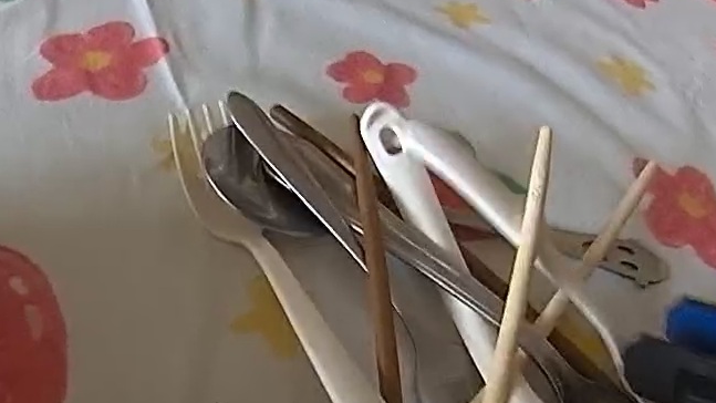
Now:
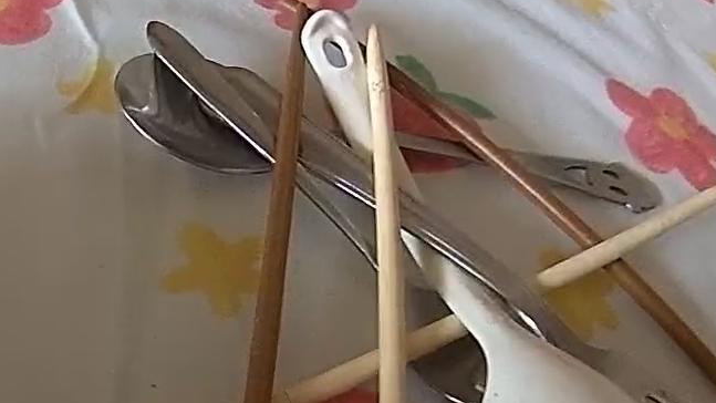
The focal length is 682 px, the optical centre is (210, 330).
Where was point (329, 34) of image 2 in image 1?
[385, 124]
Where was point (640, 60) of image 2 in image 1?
[671, 138]
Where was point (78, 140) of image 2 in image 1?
[168, 194]
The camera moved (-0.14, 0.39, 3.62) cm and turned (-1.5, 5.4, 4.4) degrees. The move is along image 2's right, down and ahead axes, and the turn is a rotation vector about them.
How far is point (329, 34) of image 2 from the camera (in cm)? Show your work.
Same point in image 1: (385, 124)
Lens distortion: too large to triangulate
Estimated depth: about 17.4 cm
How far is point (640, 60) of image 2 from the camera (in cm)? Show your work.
Same point in image 1: (671, 138)
Lens distortion: too large to triangulate
Estimated depth: about 21.5 cm
